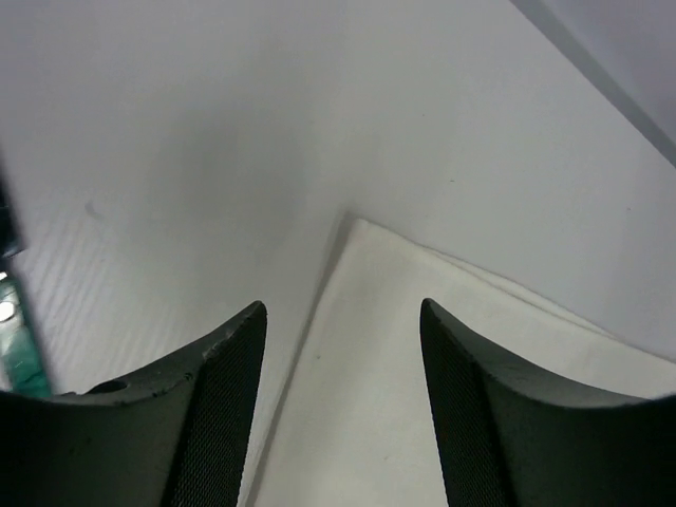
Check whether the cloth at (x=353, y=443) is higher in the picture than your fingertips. no
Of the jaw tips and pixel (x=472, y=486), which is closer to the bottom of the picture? pixel (x=472, y=486)
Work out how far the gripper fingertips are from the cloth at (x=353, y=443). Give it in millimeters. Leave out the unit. 124
